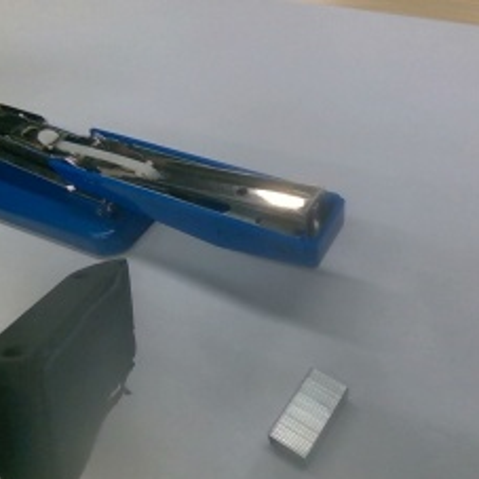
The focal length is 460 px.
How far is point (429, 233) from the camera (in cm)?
18.0
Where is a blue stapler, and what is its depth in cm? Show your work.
Position in the image: (81, 188)
Edge pixels: (96, 254), (130, 137)
Size in the image = sqrt((130 - 96)**2 + (254 - 137)**2) = 122 px
True size ~ 4.8 cm
Depth = focal length * true size / size in the image = 460 * 4.8 / 122 = 18.1 cm
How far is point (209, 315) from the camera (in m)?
0.162
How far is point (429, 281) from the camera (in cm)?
16.4
